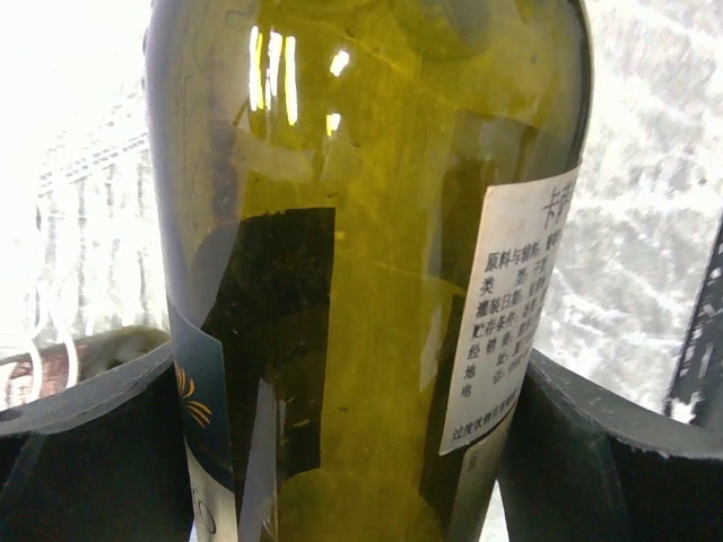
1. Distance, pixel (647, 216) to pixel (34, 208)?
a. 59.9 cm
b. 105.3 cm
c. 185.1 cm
a. 59.9 cm
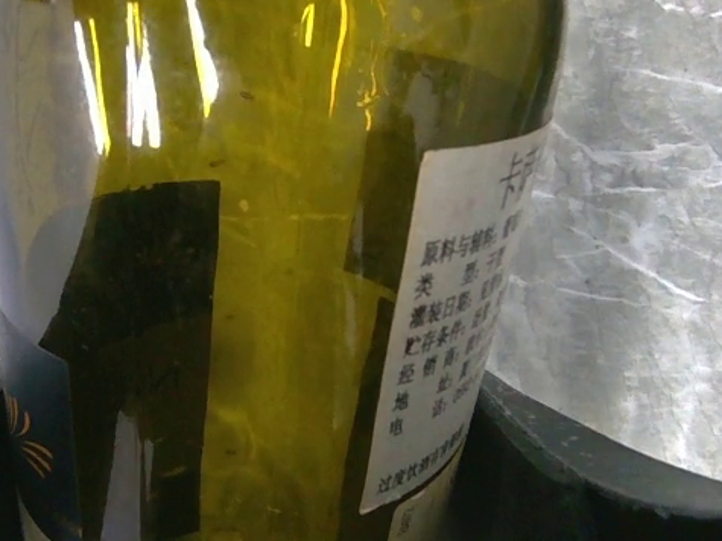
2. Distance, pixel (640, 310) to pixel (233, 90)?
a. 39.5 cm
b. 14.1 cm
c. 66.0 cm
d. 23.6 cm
d. 23.6 cm
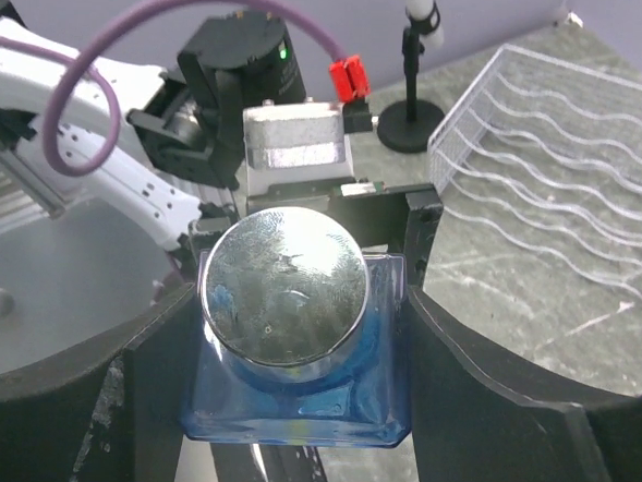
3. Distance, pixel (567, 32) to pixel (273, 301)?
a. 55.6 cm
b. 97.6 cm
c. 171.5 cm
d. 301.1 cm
b. 97.6 cm
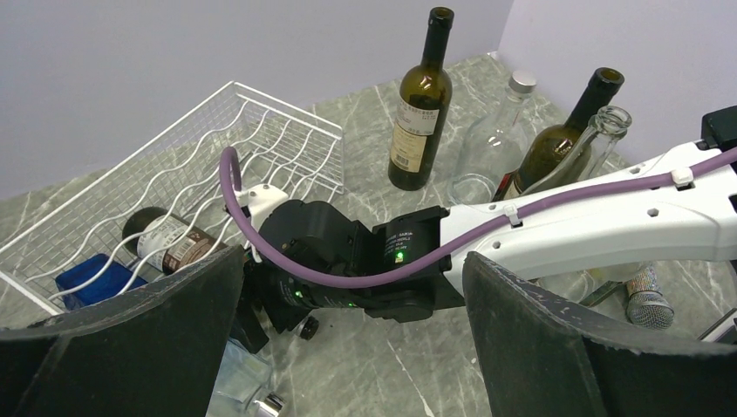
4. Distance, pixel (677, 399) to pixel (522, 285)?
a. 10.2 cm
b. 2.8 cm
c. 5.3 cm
c. 5.3 cm
